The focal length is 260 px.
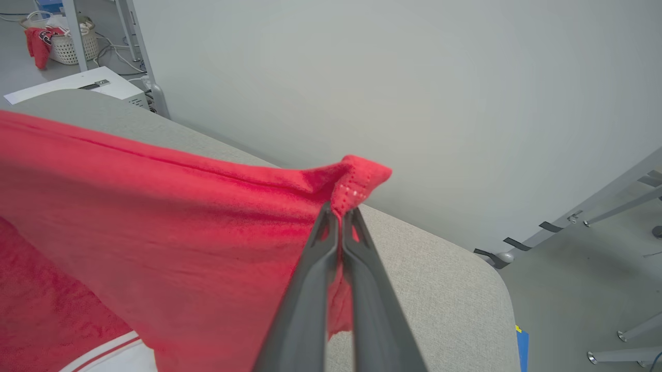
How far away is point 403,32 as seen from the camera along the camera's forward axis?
1.453ft

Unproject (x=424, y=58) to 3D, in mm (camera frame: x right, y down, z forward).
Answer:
(172, -231, 456)

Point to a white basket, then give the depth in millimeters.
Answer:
(63,50), 1100 millimeters

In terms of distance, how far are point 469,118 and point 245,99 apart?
0.557 m

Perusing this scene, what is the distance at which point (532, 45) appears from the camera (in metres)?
0.382

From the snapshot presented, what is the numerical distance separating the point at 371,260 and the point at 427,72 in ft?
1.605

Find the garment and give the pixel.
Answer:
(155,206)

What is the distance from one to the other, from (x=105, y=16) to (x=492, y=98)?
2.407 m

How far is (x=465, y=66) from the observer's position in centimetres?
43.8

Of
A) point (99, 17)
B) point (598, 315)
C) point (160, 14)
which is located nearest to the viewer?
point (160, 14)

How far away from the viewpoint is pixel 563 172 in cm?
48.4

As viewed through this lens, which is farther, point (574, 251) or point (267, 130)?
point (574, 251)

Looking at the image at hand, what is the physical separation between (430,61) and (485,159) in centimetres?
24.0

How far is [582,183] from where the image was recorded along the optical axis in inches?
18.98

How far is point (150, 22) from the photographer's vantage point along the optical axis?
661 mm

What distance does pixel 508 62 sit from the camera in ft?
1.341

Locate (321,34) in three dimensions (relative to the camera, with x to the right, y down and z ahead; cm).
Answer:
(-1.8, -30.1, 50.0)

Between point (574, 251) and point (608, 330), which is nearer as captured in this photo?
point (608, 330)

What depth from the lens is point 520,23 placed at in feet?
1.219
